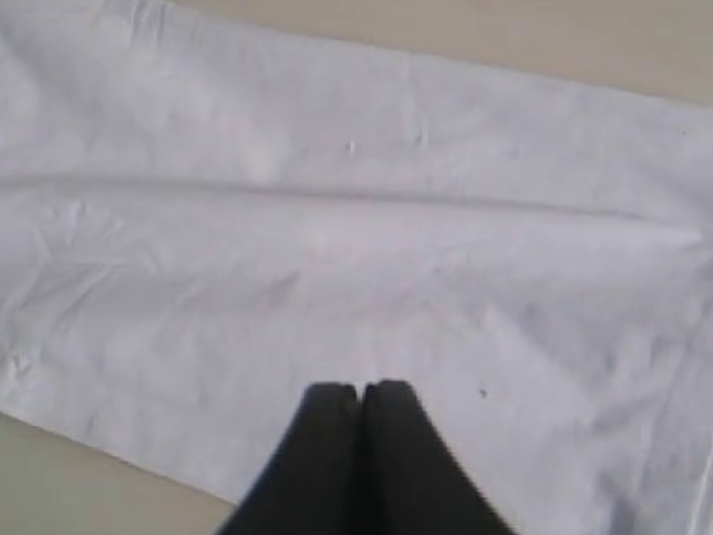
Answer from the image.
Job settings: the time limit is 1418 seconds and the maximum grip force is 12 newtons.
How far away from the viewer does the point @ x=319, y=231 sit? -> About 423 millimeters.
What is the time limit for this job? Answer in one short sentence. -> The time limit is 1418 seconds.
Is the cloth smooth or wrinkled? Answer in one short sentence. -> The cloth is spread out but wrinkled.
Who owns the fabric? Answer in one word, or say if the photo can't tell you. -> Unknown
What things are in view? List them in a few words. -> White cloth, beige surface, dark gripper fingers
